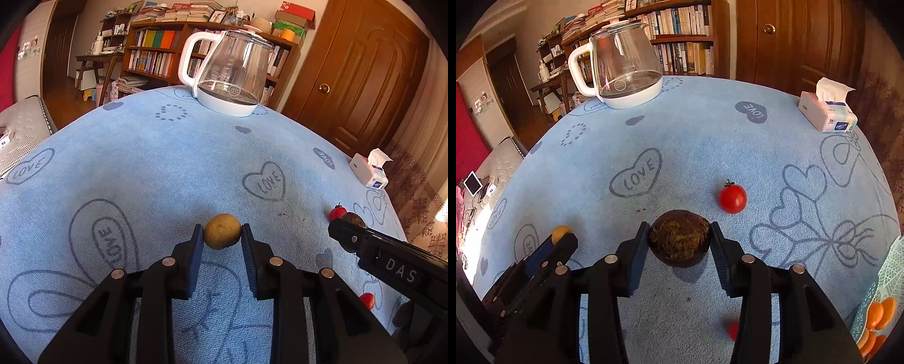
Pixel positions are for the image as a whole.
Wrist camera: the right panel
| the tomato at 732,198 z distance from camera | 0.159m. |
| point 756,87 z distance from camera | 0.343m. |
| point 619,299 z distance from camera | 0.126m. |
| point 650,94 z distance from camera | 0.325m. |
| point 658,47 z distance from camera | 0.879m. |
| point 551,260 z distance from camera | 0.103m. |
